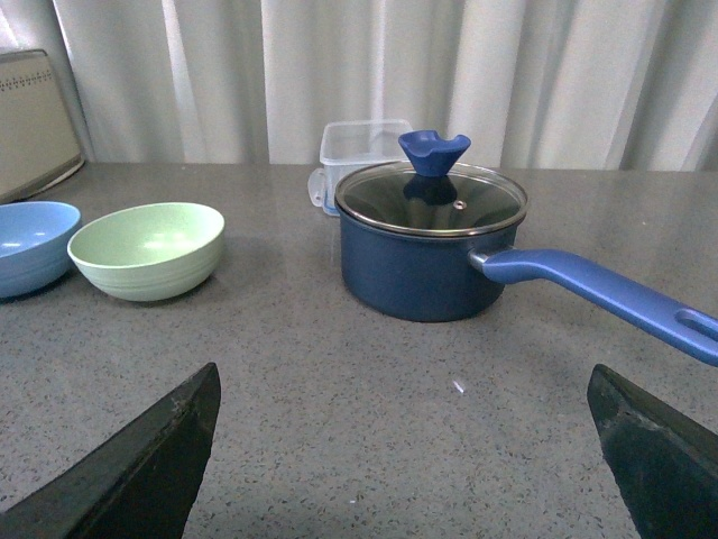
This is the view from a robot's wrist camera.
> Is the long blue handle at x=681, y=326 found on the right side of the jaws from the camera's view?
Yes
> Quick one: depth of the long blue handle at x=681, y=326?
0.230 m
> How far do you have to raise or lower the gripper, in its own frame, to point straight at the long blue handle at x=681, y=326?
Down: 0.068 m
